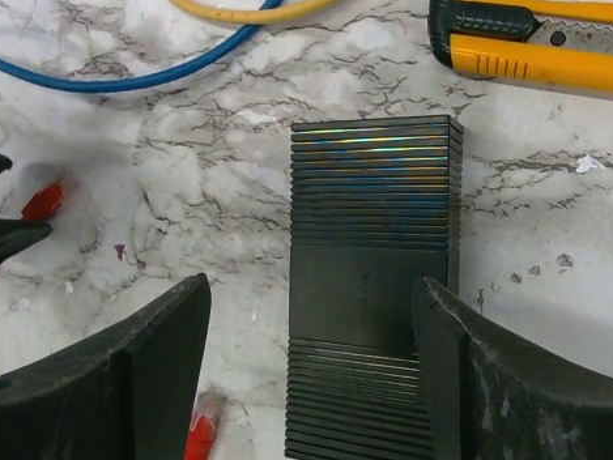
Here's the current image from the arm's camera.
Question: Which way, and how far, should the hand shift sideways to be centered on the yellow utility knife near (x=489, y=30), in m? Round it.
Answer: right 0.07 m

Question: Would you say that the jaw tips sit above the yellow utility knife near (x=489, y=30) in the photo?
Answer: no

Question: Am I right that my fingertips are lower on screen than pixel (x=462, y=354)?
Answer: no

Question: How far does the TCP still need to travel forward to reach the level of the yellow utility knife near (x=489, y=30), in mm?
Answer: 95 mm

